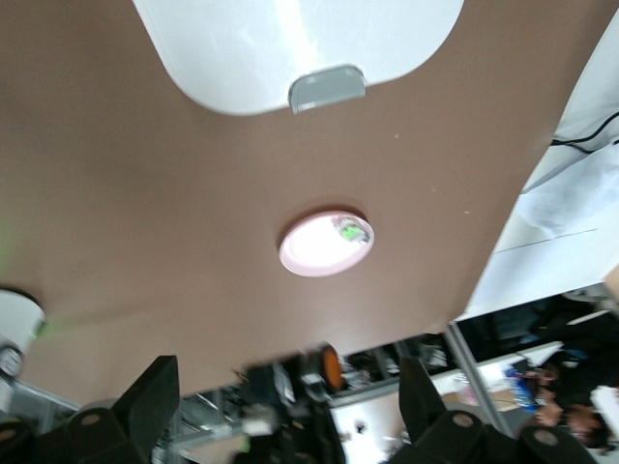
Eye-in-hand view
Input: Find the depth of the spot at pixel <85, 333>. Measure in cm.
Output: 78.4
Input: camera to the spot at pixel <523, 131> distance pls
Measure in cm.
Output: 62.1
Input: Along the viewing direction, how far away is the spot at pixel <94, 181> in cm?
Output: 50.7
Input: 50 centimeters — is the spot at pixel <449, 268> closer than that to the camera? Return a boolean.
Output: false
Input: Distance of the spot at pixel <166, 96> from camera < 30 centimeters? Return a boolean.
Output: false
